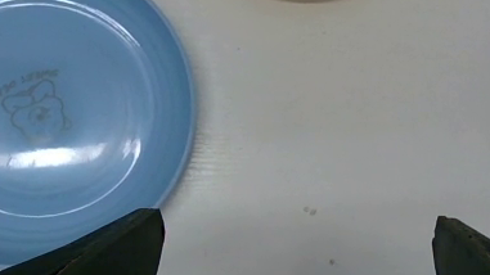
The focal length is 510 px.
**Is the blue plate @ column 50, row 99 to the gripper's left or to its right? Return JSON.**
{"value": "left"}

**how far ahead of the gripper tips is the blue plate along its axis
Give it in inches. Return JSON.**
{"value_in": 6.1}

